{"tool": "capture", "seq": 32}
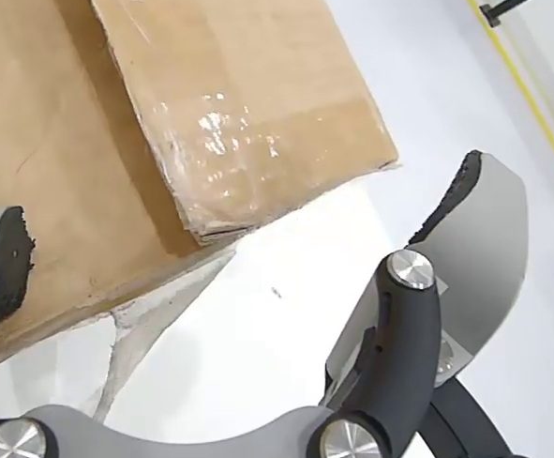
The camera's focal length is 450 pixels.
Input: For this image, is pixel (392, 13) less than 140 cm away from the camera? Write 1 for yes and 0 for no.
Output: 0
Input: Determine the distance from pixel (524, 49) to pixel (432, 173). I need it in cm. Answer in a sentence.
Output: The vector from pixel (524, 49) to pixel (432, 173) has a length of 133 cm.
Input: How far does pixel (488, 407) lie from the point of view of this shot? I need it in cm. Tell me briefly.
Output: Pixel (488, 407) lies at roughly 157 cm from the camera.
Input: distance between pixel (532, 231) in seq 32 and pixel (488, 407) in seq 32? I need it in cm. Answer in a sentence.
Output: A straight line from pixel (532, 231) in seq 32 to pixel (488, 407) in seq 32 would be 81 cm long.
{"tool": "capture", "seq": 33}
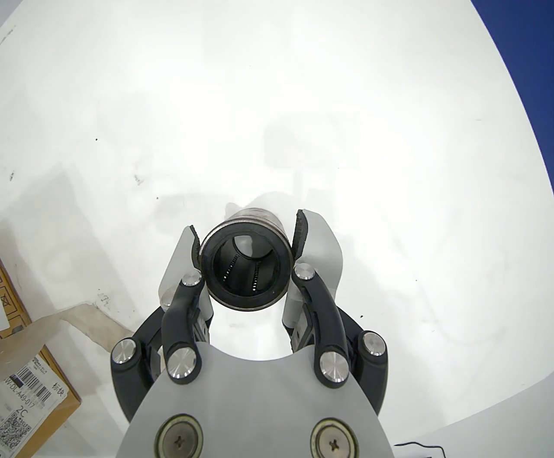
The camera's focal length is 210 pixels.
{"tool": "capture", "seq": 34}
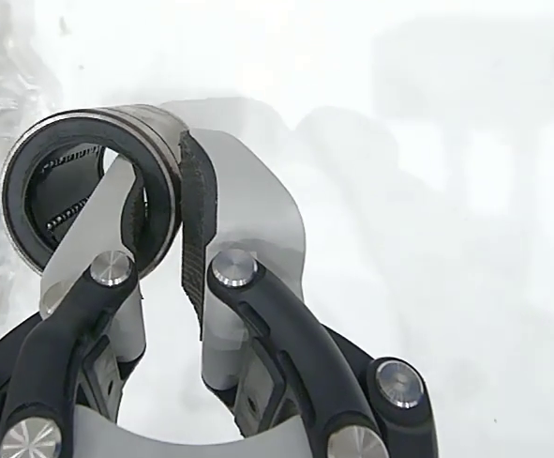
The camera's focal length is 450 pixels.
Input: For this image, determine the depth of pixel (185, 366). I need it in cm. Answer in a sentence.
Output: Relative to the camera, pixel (185, 366) sits at a depth of 22 cm.
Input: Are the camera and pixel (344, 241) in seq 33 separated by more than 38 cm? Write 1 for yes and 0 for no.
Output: 1
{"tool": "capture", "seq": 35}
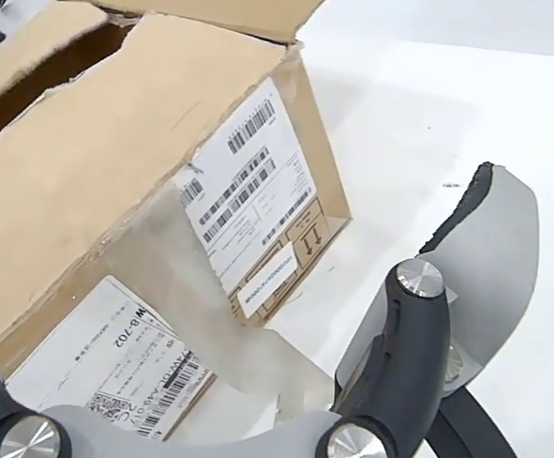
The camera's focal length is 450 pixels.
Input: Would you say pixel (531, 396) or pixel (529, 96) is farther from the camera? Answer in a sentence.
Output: Of pixel (531, 396) and pixel (529, 96), the camera is farther from pixel (529, 96).
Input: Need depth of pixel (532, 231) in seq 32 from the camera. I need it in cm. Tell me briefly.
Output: The camera depth at pixel (532, 231) in seq 32 is 202 cm.
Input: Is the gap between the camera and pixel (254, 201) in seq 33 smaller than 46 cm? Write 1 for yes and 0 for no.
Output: 0
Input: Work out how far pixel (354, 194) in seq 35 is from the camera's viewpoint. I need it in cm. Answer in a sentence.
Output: Pixel (354, 194) in seq 35 lies at roughly 36 cm from the camera.
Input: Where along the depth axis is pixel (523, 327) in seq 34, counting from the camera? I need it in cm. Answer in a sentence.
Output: The camera sees pixel (523, 327) in seq 34 at a depth of 19 cm.
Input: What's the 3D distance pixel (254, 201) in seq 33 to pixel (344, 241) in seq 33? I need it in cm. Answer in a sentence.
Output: The distance from pixel (254, 201) in seq 33 to pixel (344, 241) in seq 33 is 32 cm.
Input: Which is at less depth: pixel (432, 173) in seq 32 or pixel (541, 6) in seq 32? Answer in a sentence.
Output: Of pixel (432, 173) in seq 32 and pixel (541, 6) in seq 32, nearest the camera position is pixel (432, 173) in seq 32.
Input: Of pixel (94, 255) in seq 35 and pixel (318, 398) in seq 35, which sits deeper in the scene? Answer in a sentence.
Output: Of pixel (94, 255) in seq 35 and pixel (318, 398) in seq 35, the one farther from the camera is pixel (318, 398) in seq 35.
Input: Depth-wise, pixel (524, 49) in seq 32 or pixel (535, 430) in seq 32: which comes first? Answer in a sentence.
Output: Measured from the camera, the closer of pixel (524, 49) in seq 32 and pixel (535, 430) in seq 32 is pixel (535, 430) in seq 32.
